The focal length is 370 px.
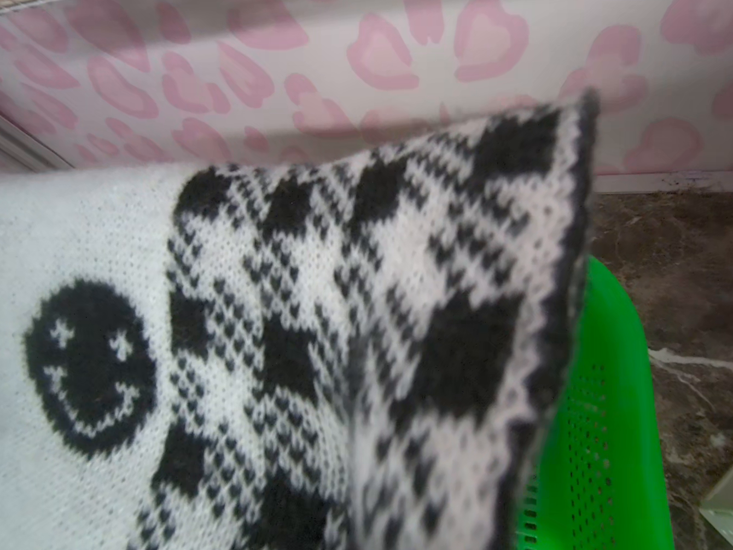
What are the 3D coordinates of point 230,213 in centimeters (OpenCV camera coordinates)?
(-5.0, -2.2, 14.4)

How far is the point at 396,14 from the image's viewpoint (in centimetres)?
27.9

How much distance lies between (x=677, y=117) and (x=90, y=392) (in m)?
0.425

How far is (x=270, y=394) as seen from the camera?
13.4 centimetres

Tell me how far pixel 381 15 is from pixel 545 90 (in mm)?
145

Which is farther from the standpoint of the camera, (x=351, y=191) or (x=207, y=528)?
(x=207, y=528)

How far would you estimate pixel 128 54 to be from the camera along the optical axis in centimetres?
39.0

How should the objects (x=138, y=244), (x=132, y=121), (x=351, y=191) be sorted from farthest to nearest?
(x=132, y=121) → (x=138, y=244) → (x=351, y=191)

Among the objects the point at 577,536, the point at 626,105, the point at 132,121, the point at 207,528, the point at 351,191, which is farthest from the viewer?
the point at 132,121

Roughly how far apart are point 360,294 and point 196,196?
86mm

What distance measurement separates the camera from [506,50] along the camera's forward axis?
0.899 ft

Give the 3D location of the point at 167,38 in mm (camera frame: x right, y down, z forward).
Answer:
(-183, -205, 360)

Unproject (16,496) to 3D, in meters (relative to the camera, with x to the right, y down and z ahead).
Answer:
(-0.156, 0.093, 0.184)

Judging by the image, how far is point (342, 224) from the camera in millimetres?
117

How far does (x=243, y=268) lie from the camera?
5.52 inches

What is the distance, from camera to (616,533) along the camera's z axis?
0.496 ft

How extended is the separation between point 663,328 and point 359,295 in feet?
0.879

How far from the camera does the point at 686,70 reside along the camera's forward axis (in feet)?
0.808

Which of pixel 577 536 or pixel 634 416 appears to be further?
pixel 577 536

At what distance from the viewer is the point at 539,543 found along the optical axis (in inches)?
8.48

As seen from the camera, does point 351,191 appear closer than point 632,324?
Yes

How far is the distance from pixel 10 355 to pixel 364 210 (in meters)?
0.190

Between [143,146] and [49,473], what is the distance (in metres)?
0.438
